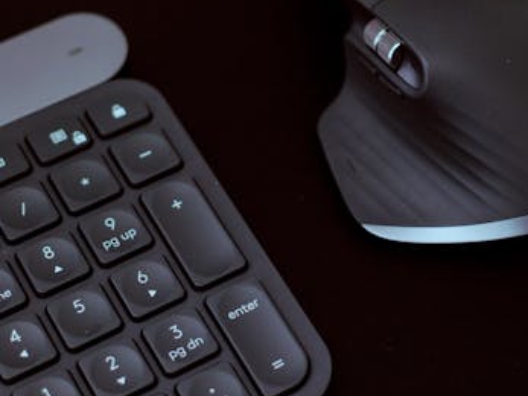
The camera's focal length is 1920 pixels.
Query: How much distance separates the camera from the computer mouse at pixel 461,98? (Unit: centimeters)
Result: Depth: 53 cm.
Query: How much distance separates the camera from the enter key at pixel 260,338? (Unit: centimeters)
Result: Depth: 51 cm.
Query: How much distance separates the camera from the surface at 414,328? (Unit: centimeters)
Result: Depth: 53 cm.
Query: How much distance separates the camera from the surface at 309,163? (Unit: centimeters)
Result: Depth: 56 cm.
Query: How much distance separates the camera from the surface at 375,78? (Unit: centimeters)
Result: Depth: 55 cm.
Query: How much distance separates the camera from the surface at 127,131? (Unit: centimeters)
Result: Depth: 55 cm.
